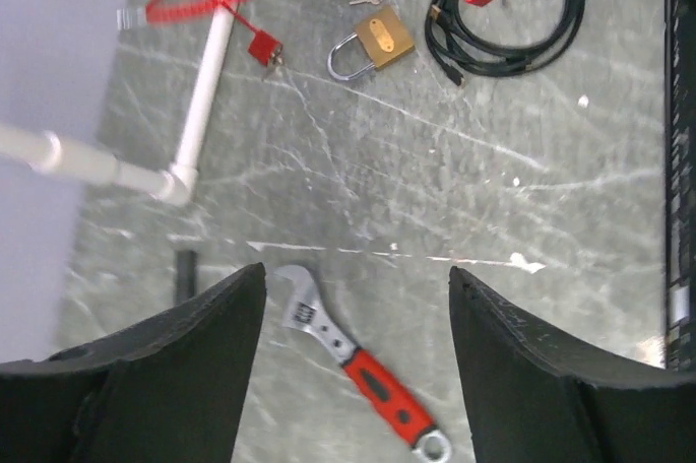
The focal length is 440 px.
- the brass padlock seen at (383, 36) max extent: 105mm
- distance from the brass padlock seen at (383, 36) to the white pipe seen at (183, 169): 284mm
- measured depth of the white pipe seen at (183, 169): 527mm
